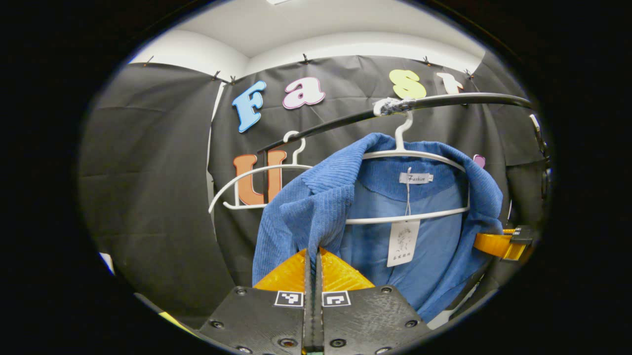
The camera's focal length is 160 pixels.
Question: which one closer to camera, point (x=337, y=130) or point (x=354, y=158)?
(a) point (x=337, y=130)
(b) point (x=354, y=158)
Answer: (b) point (x=354, y=158)

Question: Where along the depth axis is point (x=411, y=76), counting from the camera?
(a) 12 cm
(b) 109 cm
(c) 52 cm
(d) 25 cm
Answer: (c) 52 cm

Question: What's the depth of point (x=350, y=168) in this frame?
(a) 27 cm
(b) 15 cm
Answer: (b) 15 cm

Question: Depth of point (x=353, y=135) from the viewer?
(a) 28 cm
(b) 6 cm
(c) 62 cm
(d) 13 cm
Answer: (c) 62 cm

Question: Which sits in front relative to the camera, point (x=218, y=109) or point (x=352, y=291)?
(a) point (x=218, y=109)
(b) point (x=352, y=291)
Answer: (b) point (x=352, y=291)

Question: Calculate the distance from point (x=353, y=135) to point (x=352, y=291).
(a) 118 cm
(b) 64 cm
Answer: (b) 64 cm

